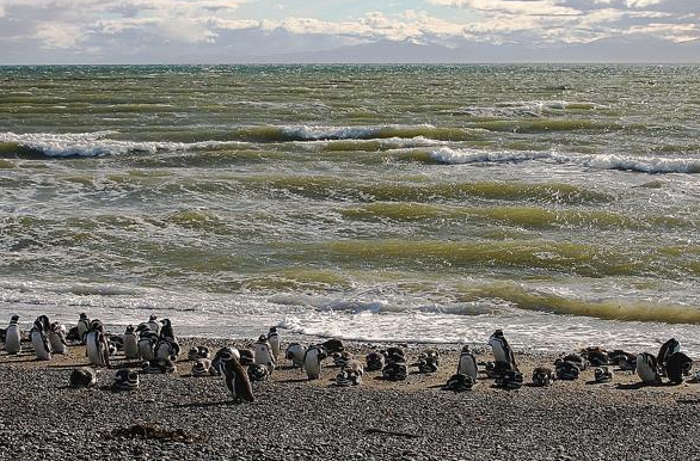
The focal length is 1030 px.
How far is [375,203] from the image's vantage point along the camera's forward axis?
89.2 ft

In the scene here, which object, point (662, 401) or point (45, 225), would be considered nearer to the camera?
point (662, 401)

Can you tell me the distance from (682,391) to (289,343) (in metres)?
5.11

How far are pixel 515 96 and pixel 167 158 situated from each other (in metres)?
45.2

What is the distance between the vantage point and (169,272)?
781 inches

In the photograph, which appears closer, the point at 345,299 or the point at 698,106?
the point at 345,299

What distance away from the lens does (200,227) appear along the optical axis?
23850 mm

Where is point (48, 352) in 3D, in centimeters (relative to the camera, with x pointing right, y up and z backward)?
(-409, -166, -1401)

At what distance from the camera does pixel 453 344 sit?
15.0 metres

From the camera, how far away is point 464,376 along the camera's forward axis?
494 inches

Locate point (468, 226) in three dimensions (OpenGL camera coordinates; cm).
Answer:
(282, 10, -2454)

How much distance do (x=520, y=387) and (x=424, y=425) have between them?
7.30ft

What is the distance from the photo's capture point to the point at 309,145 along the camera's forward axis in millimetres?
41236

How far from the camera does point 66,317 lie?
54.3 ft

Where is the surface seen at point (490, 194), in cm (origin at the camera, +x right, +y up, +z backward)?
(397, 103, -2925)

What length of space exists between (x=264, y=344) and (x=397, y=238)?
10195 mm

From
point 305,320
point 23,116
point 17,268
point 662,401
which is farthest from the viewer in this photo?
point 23,116

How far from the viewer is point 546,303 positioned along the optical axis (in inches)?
684

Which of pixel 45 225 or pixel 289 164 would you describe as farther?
pixel 289 164

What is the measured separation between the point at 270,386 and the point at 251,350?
1528 millimetres

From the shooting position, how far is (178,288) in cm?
1873

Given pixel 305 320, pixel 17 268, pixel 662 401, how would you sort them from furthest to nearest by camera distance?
1. pixel 17 268
2. pixel 305 320
3. pixel 662 401

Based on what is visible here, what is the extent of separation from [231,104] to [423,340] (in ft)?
156
